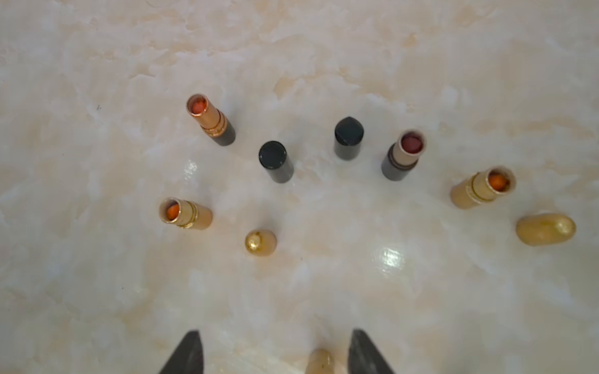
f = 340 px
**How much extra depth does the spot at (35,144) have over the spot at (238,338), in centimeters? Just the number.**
4.9

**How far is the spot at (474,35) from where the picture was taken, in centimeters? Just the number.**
29.7

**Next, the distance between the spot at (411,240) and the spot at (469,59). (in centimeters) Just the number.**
15.2

